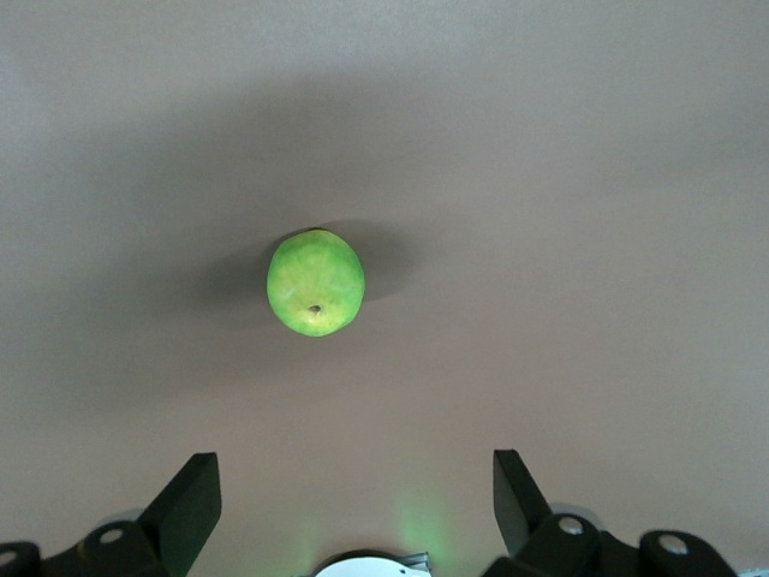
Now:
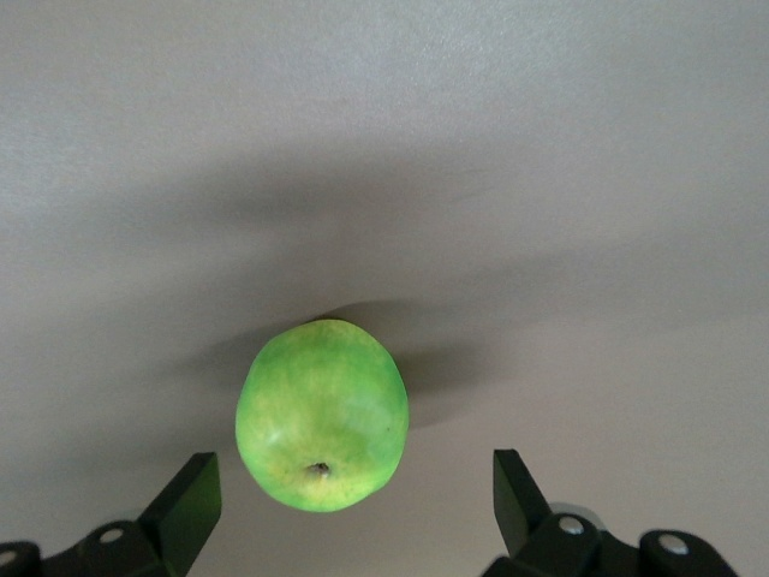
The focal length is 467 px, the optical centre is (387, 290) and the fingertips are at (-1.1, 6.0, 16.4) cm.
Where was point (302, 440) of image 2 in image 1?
[307, 291]
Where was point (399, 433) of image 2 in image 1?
[359, 289]
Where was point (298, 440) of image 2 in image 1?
[305, 291]
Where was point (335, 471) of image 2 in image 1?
[324, 310]
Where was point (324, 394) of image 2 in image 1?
[318, 267]
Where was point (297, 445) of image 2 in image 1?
[304, 294]
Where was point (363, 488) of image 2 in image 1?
[339, 320]
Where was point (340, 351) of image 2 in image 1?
[326, 246]
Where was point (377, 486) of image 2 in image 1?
[347, 319]
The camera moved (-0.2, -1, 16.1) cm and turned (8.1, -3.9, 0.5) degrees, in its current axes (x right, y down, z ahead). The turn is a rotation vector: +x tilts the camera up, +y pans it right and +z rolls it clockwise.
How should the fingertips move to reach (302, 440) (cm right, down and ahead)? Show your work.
In image 1: (307, 291)
Lens distortion: small
Without the rotation = (307, 291) rotated by (-8.1, 3.9, -0.5) degrees = (339, 358)
Parallax in y = 358 - 440 = -82 px
Pixels from centre = 358 - 290 = 68 px
Depth = (focal length * move down - pixels from centre * move ahead) / parallax = (467 * (-1) - 68 * 16.1) / (-82) = (-467 - 1094.8) / (-82) = -1561.8 / (-82) = 19.0 cm
Right of the camera = (x - centre x) * depth / focal length = (302 - 387) * 19.0 / 467 = -3.5 cm
Down from the camera = (y - centre y) * depth / focal length = (440 - 290) * 19.0 / 467 = 6.1 cm
Offset = (right, down, depth) - fingertips = (-3.5, 6.1, 19.0) - (-1.1, 6.0, 16.4) = (-2.4, 0.1, 2.6) cm
Between the fingers? no
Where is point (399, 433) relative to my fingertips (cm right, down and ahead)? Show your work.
In image 1: (359, 289)
Lens distortion: small
Without the rotation = (359, 289) rotated by (-8.1, 3.9, -0.5) degrees = (391, 356)
Parallax in y = 356 - 433 = -77 px
Pixels from centre = 356 - 290 = 66 px
Depth = (focal length * move down - pixels from centre * move ahead) / parallax = (467 * (-1) - 66 * 16.1) / (-77) = (-467 - 1062.6) / (-77) = -1529.6 / (-77) = 19.9 cm
Right of the camera = (x - centre x) * depth / focal length = (399 - 387) * 19.9 / 467 = 0.5 cm
Down from the camera = (y - centre y) * depth / focal length = (433 - 290) * 19.9 / 467 = 6.1 cm
Offset = (right, down, depth) - fingertips = (0.5, 6.1, 19.9) - (-1.1, 6.0, 16.4) = (1.6, 0.1, 3.5) cm
Between the fingers? no
